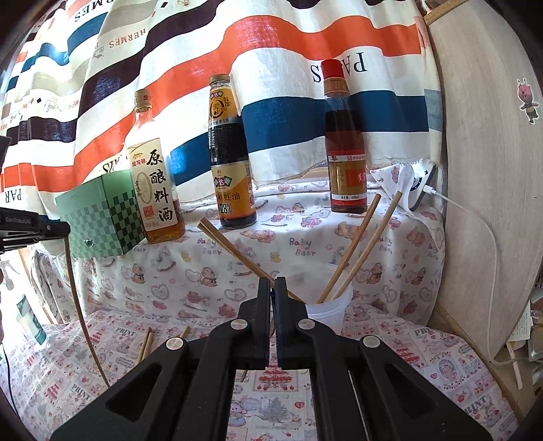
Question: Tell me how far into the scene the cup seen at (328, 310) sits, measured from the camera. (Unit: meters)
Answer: roughly 0.199 m

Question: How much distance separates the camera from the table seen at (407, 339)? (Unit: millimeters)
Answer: roughly 229 mm

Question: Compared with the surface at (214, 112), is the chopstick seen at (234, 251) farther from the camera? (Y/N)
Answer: N

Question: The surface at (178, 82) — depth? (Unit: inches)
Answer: roughly 10.2 in

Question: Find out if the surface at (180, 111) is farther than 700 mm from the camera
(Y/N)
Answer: N

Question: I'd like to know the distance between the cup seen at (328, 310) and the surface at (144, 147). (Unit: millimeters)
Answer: roughly 330 mm

